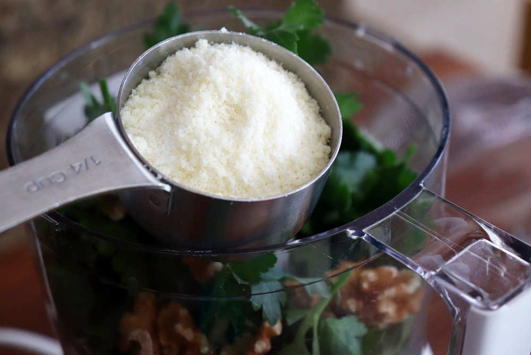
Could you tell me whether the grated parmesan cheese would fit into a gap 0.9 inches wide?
no
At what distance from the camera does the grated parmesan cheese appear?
8.0 inches
